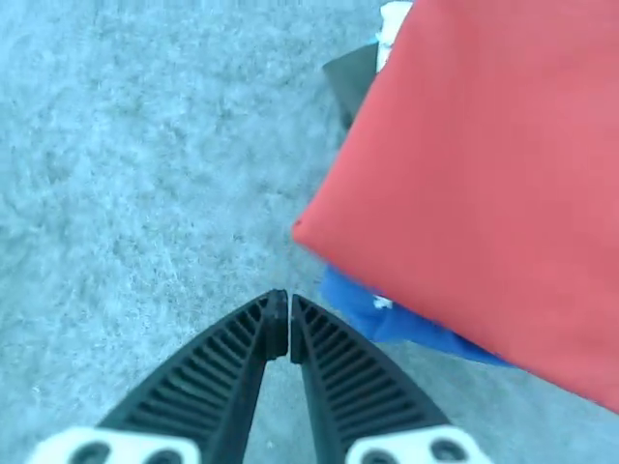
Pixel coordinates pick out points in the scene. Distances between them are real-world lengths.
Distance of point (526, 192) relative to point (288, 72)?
~16 centimeters

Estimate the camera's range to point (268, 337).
~12 centimeters

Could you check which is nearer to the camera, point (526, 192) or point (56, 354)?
point (526, 192)

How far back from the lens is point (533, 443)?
~24 centimeters

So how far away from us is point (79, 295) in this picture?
~25 centimeters

